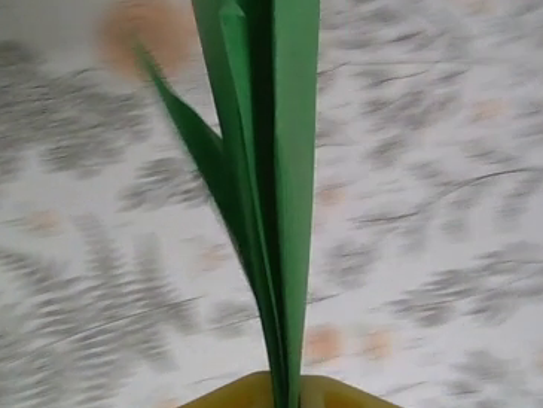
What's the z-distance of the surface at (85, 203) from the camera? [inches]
9.9 in or so.
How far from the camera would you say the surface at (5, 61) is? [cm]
Looks like 24.7 cm.
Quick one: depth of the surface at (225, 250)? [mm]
Estimated at 265 mm.
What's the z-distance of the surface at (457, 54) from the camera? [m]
0.297 m.
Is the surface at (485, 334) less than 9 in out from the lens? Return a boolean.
false
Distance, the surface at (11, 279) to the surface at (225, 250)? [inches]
It comes to 3.6 in.
